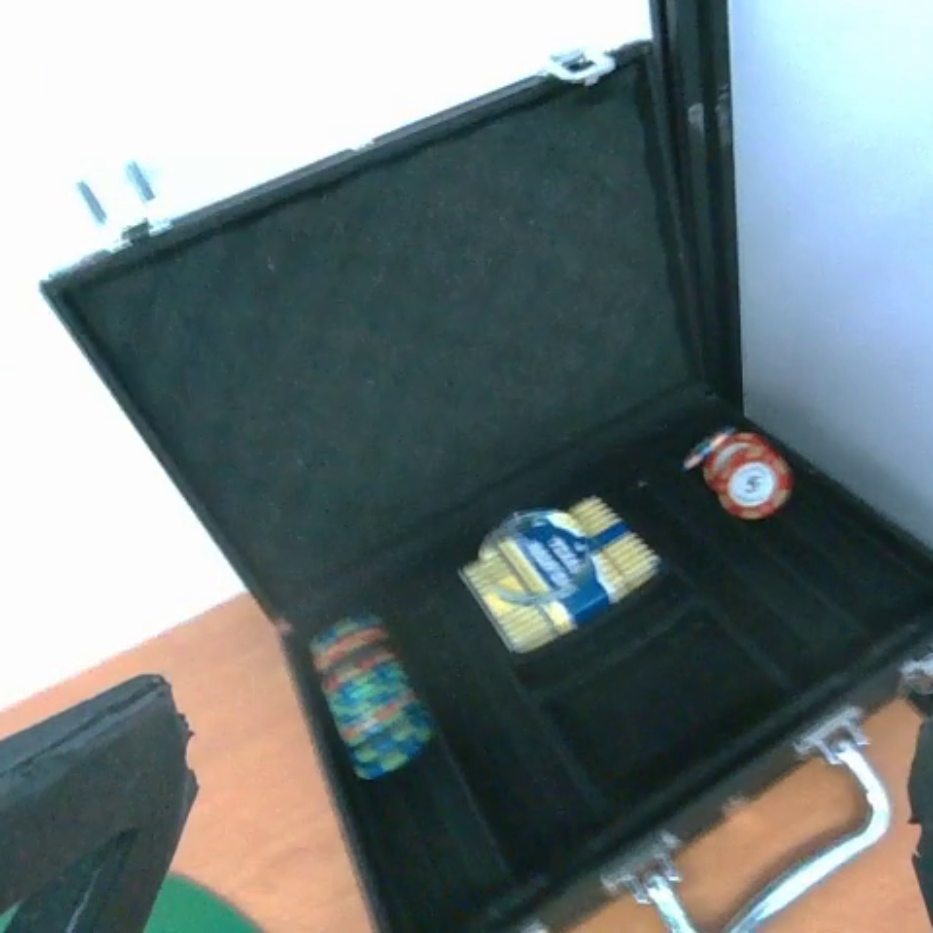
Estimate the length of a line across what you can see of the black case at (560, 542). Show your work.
Real size ≈ 32.0 cm
Edges: (379, 143), (693, 833)
Size in the image = √((693 - 379)² + (833 - 143)²) = 758 px
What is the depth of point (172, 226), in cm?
31.7
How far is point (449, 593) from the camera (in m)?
0.407
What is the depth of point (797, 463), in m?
0.422
